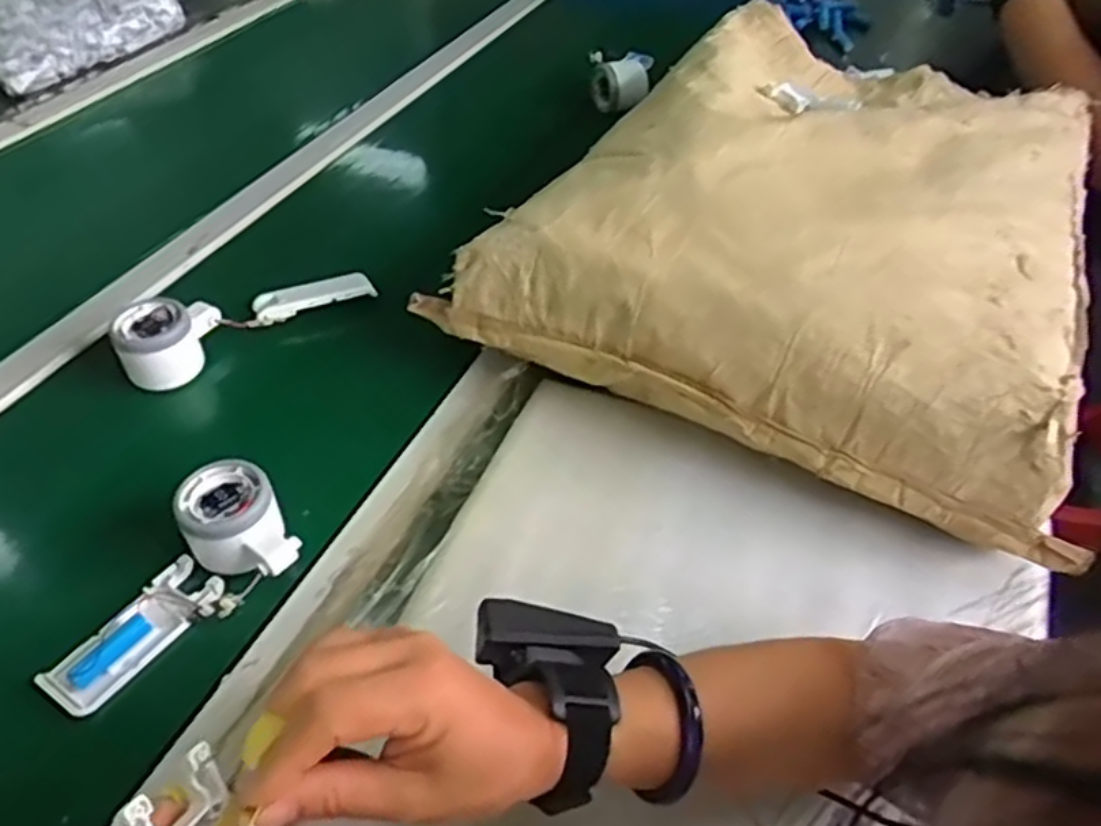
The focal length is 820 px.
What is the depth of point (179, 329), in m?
0.67
